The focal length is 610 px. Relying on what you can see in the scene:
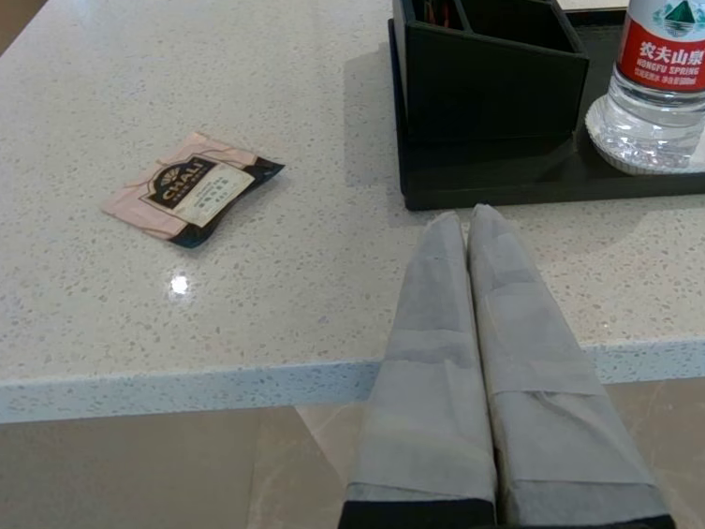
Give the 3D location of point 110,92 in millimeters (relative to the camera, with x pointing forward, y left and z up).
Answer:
(521, 195, 141)

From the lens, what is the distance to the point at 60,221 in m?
0.41

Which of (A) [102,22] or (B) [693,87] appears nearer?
(B) [693,87]

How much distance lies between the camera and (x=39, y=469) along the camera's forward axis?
20.37 inches

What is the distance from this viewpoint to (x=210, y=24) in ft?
1.96

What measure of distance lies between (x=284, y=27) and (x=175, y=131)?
0.18 m

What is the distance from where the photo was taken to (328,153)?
43.6 cm

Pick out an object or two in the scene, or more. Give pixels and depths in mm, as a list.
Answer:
- sachet [191,189]: 409 mm

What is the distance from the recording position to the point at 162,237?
0.39 meters

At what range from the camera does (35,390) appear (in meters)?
0.33

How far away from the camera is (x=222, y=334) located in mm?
334

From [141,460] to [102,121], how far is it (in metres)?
0.39

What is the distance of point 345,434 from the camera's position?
1238mm

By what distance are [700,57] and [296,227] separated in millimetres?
254

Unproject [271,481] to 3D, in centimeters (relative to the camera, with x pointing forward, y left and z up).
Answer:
(118.4, 15.1, -41.6)

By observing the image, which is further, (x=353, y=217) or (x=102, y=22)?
(x=102, y=22)

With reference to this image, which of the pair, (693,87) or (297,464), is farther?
(297,464)

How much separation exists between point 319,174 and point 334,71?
0.14 m
